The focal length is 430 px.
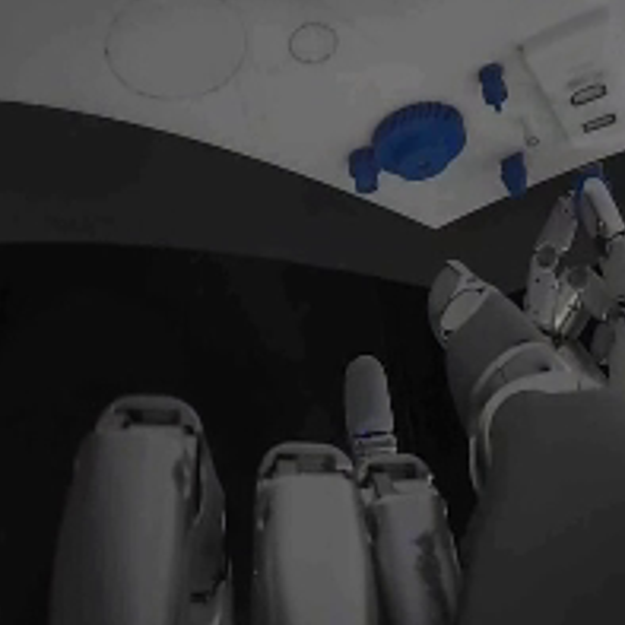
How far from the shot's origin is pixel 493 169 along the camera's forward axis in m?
0.330

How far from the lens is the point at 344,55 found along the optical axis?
0.211 m

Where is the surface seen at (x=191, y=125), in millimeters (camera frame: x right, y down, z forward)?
(-70, -84, 241)

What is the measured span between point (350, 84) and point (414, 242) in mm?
264

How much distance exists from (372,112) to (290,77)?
0.059 m

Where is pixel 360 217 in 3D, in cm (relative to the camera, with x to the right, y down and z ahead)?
(4.1, -7.0, 39.5)

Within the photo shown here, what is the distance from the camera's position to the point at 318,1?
180mm

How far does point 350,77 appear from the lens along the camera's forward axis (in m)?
0.227

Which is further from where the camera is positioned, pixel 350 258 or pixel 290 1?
pixel 350 258

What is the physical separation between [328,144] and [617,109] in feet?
0.635

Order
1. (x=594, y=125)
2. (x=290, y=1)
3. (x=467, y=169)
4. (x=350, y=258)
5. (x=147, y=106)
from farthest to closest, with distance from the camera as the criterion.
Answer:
(x=350, y=258) > (x=467, y=169) > (x=594, y=125) > (x=147, y=106) > (x=290, y=1)

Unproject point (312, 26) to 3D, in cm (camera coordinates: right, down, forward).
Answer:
(-0.7, -10.6, 19.3)

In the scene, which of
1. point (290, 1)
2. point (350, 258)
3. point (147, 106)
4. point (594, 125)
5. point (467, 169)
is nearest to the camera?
point (290, 1)

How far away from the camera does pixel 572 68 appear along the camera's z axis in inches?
8.02

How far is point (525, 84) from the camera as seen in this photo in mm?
233

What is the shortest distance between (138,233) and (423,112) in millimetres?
222

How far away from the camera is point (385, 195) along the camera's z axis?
0.358m

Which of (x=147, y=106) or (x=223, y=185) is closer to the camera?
(x=147, y=106)

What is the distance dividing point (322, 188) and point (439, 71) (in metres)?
0.130

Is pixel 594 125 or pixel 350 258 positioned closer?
pixel 594 125

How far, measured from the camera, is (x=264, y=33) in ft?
0.633

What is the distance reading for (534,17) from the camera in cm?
18.5

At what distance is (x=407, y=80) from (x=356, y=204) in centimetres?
14.3
